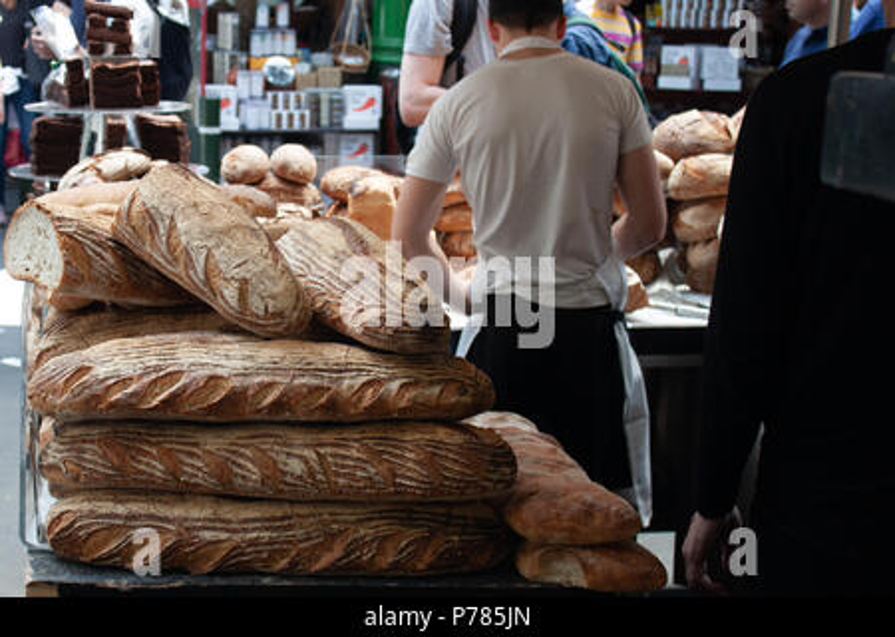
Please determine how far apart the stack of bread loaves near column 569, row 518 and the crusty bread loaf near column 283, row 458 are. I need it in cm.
38.6
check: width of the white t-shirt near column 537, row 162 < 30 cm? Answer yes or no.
No
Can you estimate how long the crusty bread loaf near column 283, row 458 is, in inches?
24.7
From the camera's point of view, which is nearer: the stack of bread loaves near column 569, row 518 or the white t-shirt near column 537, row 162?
stack of bread loaves
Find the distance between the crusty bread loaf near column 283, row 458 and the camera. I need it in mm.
2184
